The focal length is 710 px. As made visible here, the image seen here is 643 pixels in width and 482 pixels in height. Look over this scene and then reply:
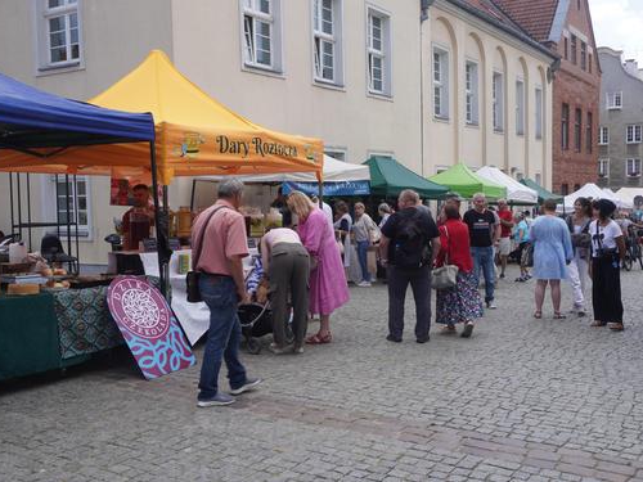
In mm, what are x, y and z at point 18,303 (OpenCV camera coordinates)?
(-2581, 538, 6152)

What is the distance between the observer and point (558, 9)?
2984 centimetres

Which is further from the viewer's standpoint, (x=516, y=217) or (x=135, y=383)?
(x=516, y=217)

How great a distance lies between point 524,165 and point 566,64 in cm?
671

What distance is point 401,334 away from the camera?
321 inches

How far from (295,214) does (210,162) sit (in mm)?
1136

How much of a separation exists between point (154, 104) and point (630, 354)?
5.82 m

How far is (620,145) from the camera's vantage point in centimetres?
5368

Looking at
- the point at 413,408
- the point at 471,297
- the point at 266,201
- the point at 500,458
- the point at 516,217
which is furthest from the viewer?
the point at 516,217

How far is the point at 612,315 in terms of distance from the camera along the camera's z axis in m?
8.81

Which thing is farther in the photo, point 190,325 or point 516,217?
point 516,217

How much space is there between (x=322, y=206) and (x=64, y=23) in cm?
669

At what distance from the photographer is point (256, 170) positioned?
10586 mm

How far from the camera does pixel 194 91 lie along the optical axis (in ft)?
28.6

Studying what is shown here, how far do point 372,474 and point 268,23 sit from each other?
11651 millimetres

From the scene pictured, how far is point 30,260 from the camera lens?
7.85m

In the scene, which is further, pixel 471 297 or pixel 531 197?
pixel 531 197

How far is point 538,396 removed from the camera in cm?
579

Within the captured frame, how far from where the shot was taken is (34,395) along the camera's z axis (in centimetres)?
612

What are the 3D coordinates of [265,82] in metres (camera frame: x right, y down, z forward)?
(-1.09, -3.08, 13.86)

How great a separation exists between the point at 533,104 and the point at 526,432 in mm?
24663

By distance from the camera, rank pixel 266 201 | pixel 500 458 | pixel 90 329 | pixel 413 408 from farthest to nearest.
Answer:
1. pixel 266 201
2. pixel 90 329
3. pixel 413 408
4. pixel 500 458

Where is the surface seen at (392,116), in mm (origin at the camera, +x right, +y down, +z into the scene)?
(1834, -3202, 18113)
